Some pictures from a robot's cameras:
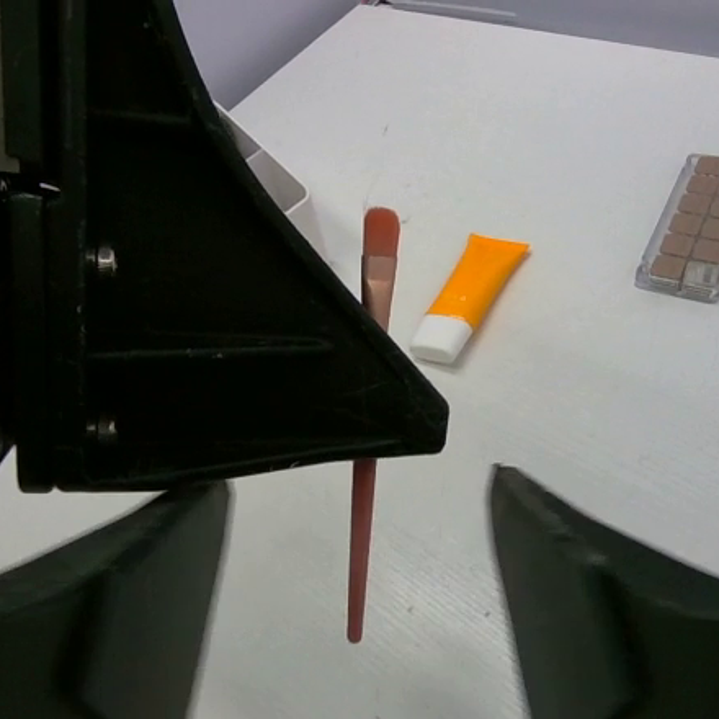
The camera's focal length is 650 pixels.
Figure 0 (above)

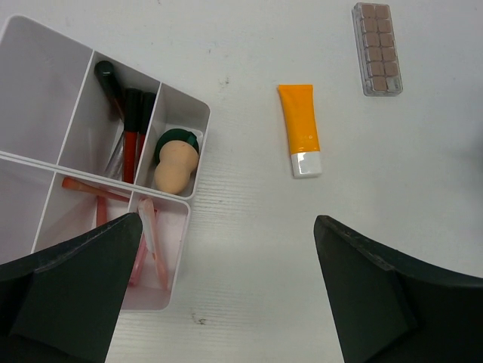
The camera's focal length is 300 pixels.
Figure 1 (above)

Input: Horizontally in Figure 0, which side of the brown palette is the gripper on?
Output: Left
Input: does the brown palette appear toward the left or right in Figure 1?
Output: Right
